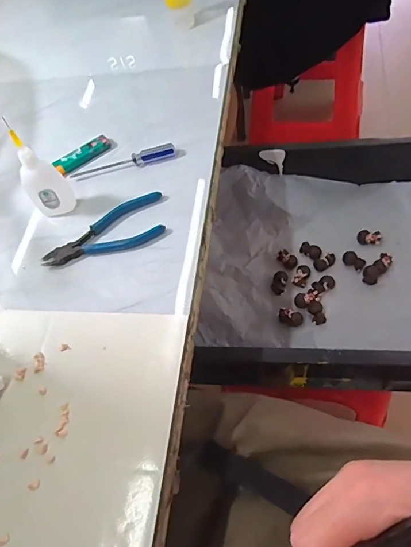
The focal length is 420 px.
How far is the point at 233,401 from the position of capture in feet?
1.523

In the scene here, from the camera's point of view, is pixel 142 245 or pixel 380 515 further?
pixel 142 245

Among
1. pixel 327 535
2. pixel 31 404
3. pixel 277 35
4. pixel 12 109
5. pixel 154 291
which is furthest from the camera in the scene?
pixel 277 35

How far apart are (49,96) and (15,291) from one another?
13.43 inches

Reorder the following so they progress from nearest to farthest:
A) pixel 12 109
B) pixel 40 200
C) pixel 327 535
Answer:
pixel 327 535 < pixel 40 200 < pixel 12 109

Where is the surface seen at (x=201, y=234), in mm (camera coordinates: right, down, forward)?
(-4, -40, 433)

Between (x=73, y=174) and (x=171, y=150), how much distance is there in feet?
0.393

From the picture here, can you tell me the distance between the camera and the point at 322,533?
0.208 meters

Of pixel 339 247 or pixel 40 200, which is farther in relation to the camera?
pixel 339 247

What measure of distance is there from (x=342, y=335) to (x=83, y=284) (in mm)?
432

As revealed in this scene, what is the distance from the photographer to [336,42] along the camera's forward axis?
1364 millimetres

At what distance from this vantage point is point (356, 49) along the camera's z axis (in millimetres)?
1247

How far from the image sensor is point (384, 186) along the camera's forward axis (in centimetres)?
75.9

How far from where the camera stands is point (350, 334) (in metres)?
0.662

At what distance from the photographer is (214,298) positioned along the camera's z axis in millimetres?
727

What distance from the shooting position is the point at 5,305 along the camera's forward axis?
0.410m

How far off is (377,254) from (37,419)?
24.25 inches

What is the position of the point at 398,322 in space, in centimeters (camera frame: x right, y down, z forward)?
(30.5, 7.8, 65.3)

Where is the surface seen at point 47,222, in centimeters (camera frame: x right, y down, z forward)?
(-17.7, -5.7, 47.3)

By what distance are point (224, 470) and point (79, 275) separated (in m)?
0.241

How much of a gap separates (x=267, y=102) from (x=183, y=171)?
102.3cm

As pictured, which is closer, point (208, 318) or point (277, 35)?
point (208, 318)

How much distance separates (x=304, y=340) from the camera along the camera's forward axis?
2.186 ft
